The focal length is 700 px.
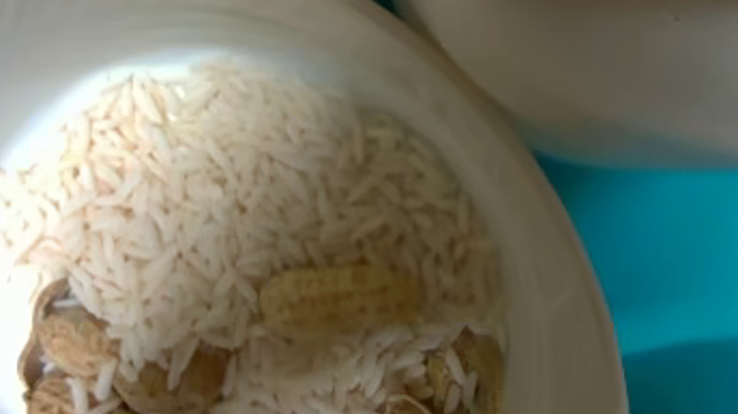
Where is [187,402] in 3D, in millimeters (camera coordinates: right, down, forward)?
(-29, 32, 119)

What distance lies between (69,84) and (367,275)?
0.176ft

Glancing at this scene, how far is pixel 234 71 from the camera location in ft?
0.365

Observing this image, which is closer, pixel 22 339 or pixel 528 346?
pixel 528 346

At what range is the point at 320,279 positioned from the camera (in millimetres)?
114

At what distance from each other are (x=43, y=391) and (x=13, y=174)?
0.118 ft

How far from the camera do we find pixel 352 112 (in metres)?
0.110

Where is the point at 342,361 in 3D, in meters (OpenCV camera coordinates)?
(-0.004, 0.025, 0.116)

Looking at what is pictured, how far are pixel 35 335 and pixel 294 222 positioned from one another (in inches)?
1.92

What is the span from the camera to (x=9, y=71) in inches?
4.27

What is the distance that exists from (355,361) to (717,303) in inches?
2.47

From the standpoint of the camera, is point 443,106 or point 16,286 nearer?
point 443,106

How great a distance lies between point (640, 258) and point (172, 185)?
7.8cm

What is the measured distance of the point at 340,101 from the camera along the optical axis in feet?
0.361

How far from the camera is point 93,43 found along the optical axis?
10.8cm

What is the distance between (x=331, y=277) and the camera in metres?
0.114

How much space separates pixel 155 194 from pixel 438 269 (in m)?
0.047

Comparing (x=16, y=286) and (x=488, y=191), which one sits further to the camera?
(x=16, y=286)

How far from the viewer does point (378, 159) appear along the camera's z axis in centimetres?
11.1

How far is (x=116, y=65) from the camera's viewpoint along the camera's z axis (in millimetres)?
113

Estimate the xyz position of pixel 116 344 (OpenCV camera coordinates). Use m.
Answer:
(-0.040, 0.023, 0.121)
